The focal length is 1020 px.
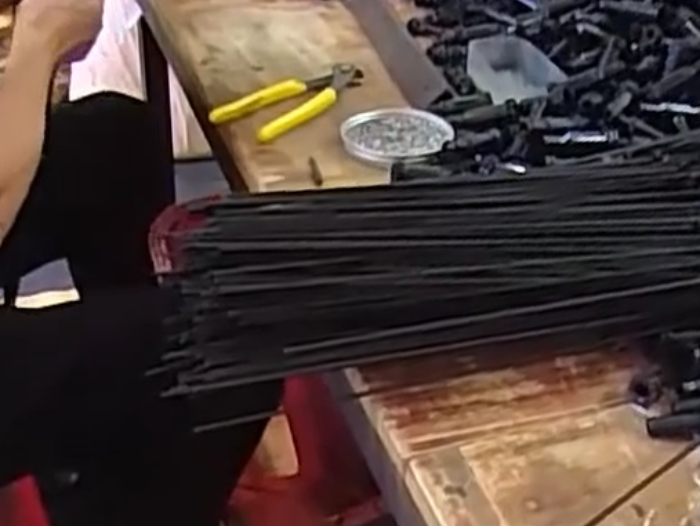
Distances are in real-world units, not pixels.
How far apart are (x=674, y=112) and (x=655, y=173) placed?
0.192 meters

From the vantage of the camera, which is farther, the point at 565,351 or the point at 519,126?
the point at 519,126

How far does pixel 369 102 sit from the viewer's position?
35.20 inches

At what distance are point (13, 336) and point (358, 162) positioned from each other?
1.019 ft

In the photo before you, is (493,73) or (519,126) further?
(493,73)

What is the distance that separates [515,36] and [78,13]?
419mm

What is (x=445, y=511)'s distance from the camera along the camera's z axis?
510 millimetres

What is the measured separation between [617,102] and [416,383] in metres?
0.361

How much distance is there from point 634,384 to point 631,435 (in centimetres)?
3.6

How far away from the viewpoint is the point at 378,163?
2.646 ft

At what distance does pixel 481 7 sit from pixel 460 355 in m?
0.578

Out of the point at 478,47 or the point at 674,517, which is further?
the point at 478,47

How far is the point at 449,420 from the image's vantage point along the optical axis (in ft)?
1.846

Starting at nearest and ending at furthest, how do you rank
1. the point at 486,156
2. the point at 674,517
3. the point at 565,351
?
the point at 674,517 < the point at 565,351 < the point at 486,156

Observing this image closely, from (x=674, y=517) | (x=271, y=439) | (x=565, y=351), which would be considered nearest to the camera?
(x=674, y=517)

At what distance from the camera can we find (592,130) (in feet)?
2.622

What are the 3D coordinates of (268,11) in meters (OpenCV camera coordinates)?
(-0.086, -0.267, 1.079)

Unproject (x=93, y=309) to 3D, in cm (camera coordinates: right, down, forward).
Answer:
(-20.9, 3.7, 85.8)

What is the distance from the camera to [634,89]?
829 millimetres

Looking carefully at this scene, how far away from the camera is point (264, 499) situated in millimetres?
1099

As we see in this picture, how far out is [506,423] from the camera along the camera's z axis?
56.1 centimetres

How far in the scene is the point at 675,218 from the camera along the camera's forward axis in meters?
0.618

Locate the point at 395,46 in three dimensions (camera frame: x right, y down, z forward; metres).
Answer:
(0.046, -0.217, 1.008)
